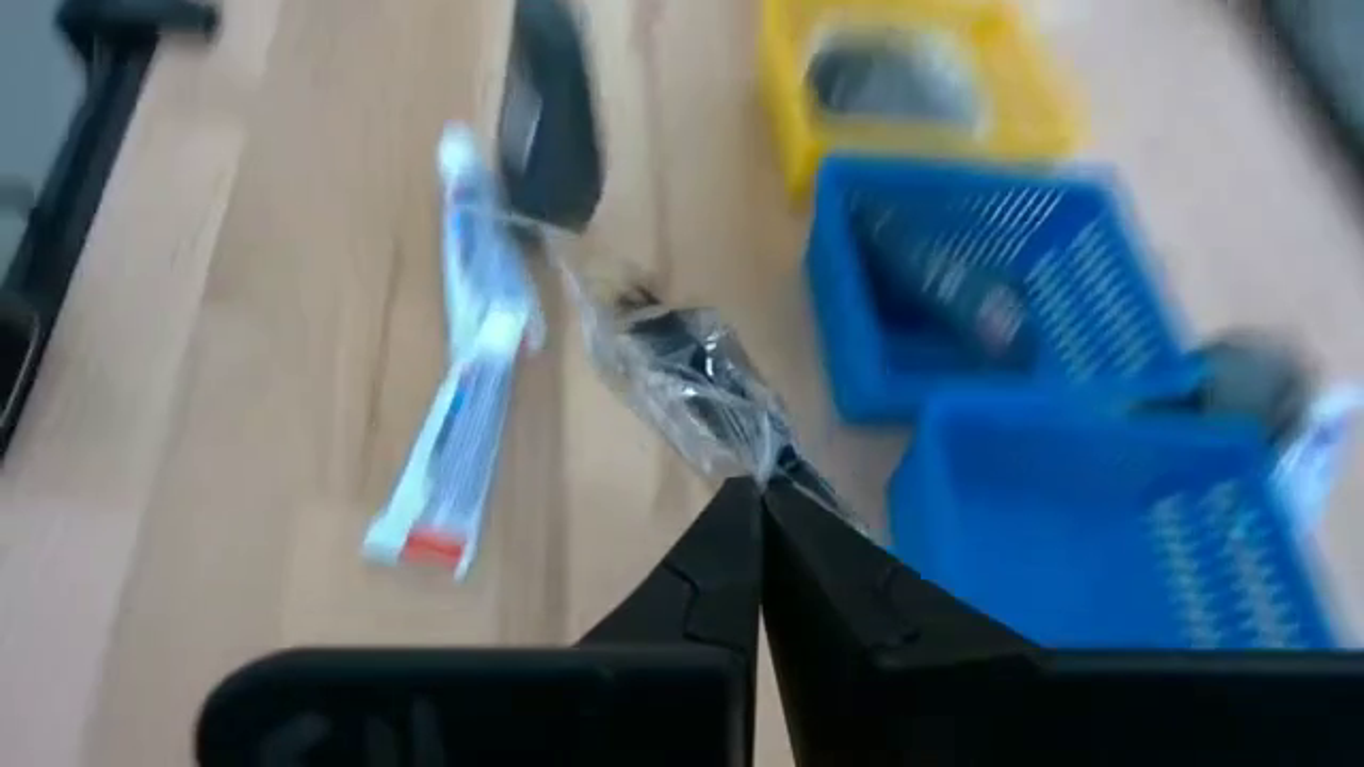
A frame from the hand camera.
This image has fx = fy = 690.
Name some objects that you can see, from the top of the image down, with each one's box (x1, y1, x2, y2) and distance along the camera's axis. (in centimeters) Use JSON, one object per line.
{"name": "yellow plastic basket", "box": [759, 0, 1083, 200], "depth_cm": 35.9}
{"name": "toothpaste tube", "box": [362, 128, 543, 580], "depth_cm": 24.0}
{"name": "blue plastic basket", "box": [806, 156, 1200, 422], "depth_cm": 31.7}
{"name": "dark bottle", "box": [848, 194, 1040, 369], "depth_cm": 28.9}
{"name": "black computer mouse", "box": [1147, 328, 1317, 445], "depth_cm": 31.3}
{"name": "toothpaste tube", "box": [1274, 386, 1364, 535], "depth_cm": 33.1}
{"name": "blue plastic basket", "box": [889, 394, 1334, 650], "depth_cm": 30.2}

